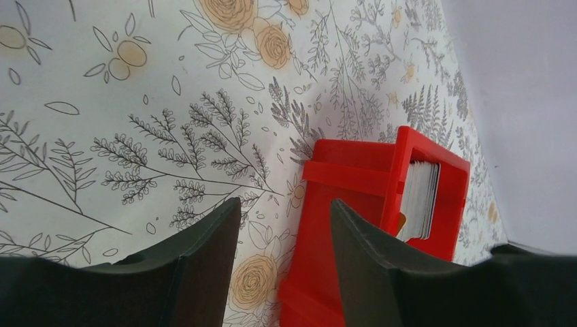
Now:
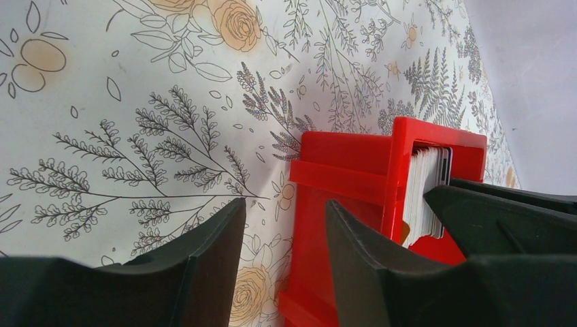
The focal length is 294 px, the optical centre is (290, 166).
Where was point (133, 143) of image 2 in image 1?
[184, 131]
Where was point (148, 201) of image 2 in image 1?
[188, 182]
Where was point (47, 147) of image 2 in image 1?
[122, 124]
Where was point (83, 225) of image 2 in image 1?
[137, 193]
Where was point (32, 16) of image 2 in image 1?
[129, 24]
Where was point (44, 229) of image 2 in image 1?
[109, 191]
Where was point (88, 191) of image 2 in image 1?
[145, 165]
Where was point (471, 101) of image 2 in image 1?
[459, 136]
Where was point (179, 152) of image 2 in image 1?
[217, 144]
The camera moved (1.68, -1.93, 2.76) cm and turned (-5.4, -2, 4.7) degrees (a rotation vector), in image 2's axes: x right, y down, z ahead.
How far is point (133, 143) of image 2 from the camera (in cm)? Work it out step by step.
Same point in image 1: (184, 131)
Lens distortion: small
Corrected for the turn = (184, 131) rotated by (5.4, 2, -4.7) degrees = (190, 112)
Disparity in x = 190 - 133 = 57 px
Pixels from centre = 190 - 290 = -100 px
Depth = (focal length * move right - pixels from centre * move ahead) / disparity = (294 * 1.68 - (-100) * 2.76) / 57 = (493.92 - (-276)) / 57 = 769.92 / 57 = 13.5 cm
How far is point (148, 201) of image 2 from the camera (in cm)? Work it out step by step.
Same point in image 1: (188, 182)
Lens distortion: small
Corrected for the turn = (188, 182) rotated by (5.4, 2, -4.7) degrees = (200, 162)
Disparity in x = 200 - 148 = 52 px
Pixels from centre = 200 - 290 = -90 px
Depth = (focal length * move right - pixels from centre * move ahead) / disparity = (294 * 1.68 - (-90) * 2.76) / 52 = (493.92 - (-248.4)) / 52 = 742.32 / 52 = 14.3 cm
